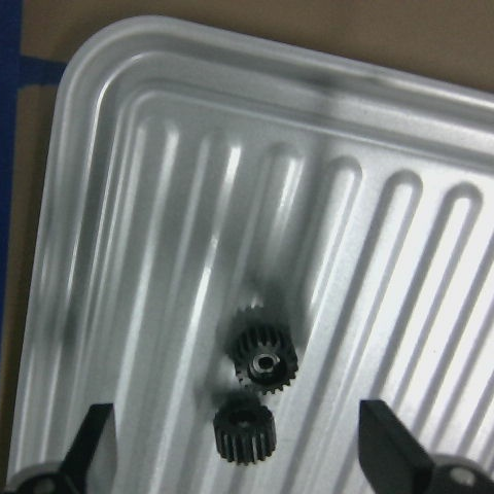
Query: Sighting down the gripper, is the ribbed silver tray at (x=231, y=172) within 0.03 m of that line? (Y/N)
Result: N
